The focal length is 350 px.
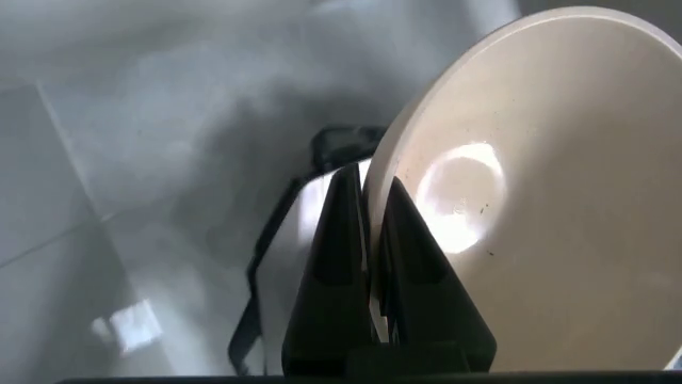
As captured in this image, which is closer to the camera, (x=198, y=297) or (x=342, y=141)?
(x=342, y=141)

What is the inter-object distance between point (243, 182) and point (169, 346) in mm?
360

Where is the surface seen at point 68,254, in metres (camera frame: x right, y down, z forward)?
(-0.398, 0.085, 0.518)

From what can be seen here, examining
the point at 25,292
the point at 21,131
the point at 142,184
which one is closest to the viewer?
the point at 25,292

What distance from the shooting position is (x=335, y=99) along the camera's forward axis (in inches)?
26.96

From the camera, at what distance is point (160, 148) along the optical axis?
61.9cm

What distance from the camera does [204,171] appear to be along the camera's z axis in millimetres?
645

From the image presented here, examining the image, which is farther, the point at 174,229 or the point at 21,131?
the point at 174,229

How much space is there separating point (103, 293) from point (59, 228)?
0.130 metres

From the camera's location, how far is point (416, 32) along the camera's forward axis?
703 mm

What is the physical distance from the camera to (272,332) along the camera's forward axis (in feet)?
1.585

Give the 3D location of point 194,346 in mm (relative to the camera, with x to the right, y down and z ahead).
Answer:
(-288, 305, 710)

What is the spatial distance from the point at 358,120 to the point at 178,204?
15.04 inches

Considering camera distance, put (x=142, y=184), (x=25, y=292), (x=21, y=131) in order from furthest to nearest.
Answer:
(x=142, y=184)
(x=21, y=131)
(x=25, y=292)

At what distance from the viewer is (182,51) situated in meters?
0.602

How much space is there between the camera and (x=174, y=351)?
0.696 metres

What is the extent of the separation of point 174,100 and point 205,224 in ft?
0.757

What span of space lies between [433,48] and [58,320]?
78.5cm

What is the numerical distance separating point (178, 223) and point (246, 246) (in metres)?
0.134

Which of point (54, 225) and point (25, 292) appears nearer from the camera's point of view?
point (25, 292)

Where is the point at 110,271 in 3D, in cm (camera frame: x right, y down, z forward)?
(-39.4, 13.0, 60.8)

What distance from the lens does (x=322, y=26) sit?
25.77 inches

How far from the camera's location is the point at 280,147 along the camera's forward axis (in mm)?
674
